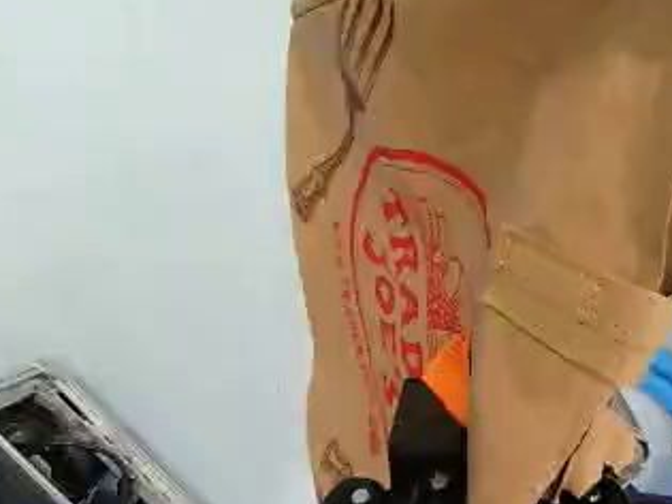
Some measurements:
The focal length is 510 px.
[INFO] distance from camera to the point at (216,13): 116.0 centimeters
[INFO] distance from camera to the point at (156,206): 116.3 centimeters
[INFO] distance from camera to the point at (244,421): 116.1 centimeters
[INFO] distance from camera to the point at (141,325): 116.2 centimeters
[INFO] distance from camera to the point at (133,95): 116.4 centimeters
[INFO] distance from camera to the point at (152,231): 116.3 centimeters
